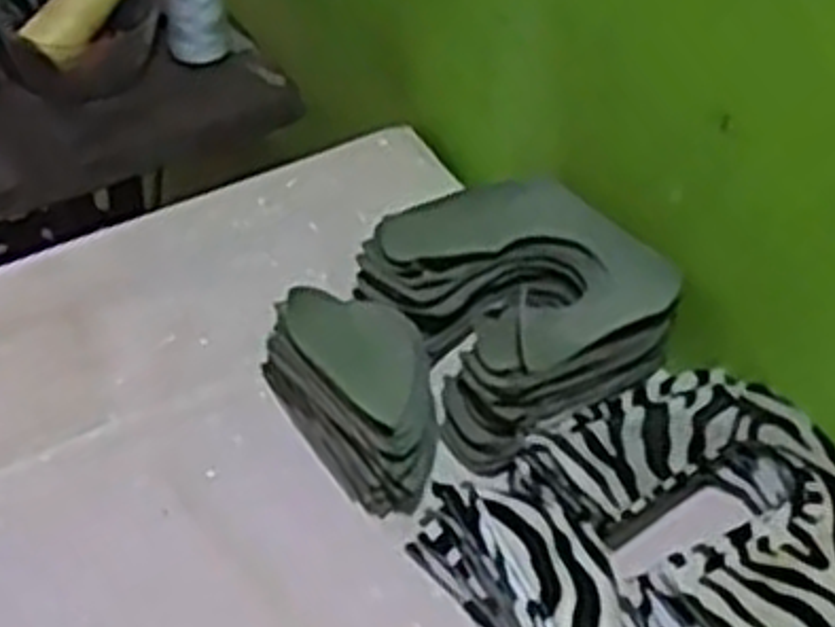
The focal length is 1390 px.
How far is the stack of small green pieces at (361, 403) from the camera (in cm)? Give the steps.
Endpoints: (281, 302), (423, 498)
Physical size ≈ 13.0 cm
Size in the image = √((423 − 281)² + (498 − 302)²) = 242 px
Depth = focal length × physical size / size in the image = 1390 × 13.0 / 242 = 74.7 cm
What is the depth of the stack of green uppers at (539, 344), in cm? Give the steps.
Endpoints: (443, 433), (682, 284)
Physical size ≈ 16.0 cm
Size in the image = √((682 − 443)² + (433 − 284)²) = 282 px
Depth = focal length × physical size / size in the image = 1390 × 16.0 / 282 = 78.9 cm
